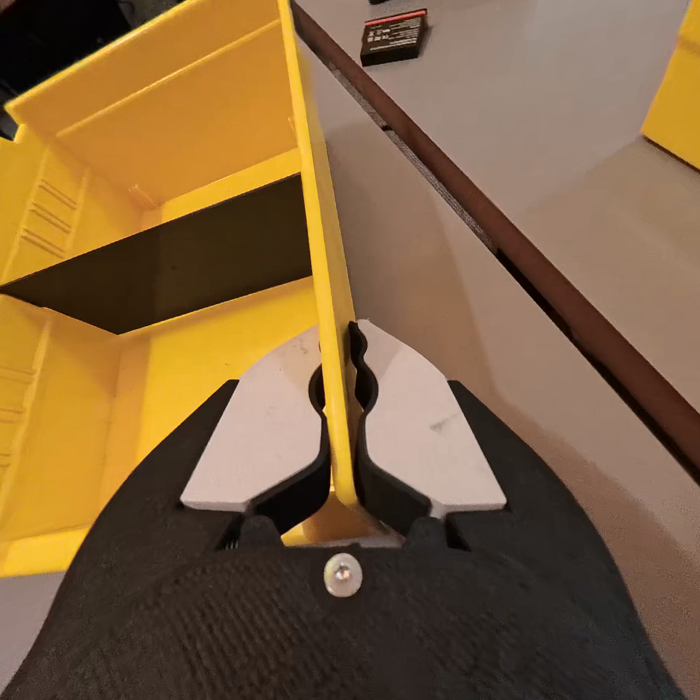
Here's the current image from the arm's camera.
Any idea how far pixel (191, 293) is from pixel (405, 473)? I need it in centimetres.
20.0cm

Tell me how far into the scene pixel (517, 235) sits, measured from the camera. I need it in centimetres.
20.1cm

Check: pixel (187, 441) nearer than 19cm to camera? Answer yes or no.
yes

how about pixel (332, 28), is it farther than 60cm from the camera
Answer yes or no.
no

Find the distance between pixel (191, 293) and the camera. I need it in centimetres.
21.8cm

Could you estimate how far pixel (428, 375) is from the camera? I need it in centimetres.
9.7cm

